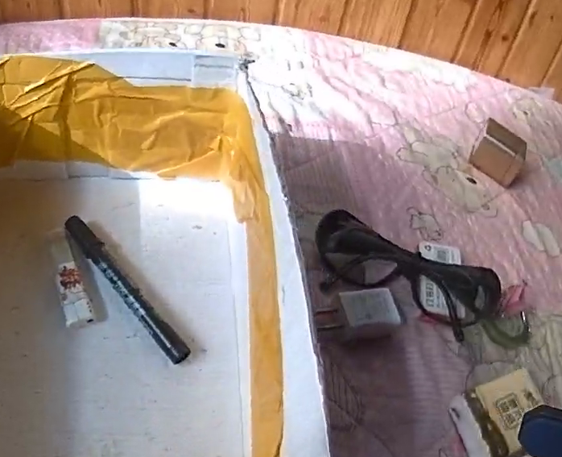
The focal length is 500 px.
Depth-wise, how much farther is point (470, 37) than point (109, 93) (centimetres)? Answer in a sentence.
Answer:
Measured from the camera, point (470, 37) sits behind point (109, 93) by 35 cm.
Now determine: point (387, 415) or point (9, 173), which is farther from the camera? Tell me briefly.
Answer:
For point (387, 415) versus point (9, 173), the deeper object is point (9, 173).
does point (264, 247) exceed 17 cm in distance from the camera
Return a boolean.
Answer:
true
Based on this photo, what's the distance between point (109, 93) and point (9, 173) (centimetres)? Answer in a sentence.
Answer:
The real-world distance between point (109, 93) and point (9, 173) is approximately 11 cm.
How far is point (547, 326) from me, looking through this camera (centimetres)? Answer in a sentence.
Answer:
As far as I can tell, point (547, 326) is 40 cm from the camera.
How far does the camera sit from point (531, 259) (centimetres)? Tell me briefly.
Answer:
Along the camera's viewing axis, point (531, 259) is 45 cm out.
dist point (531, 259) to point (387, 415) (centimetres)? Tell me briefly.
Answer:
The 3D distance between point (531, 259) and point (387, 415) comes to 25 cm.
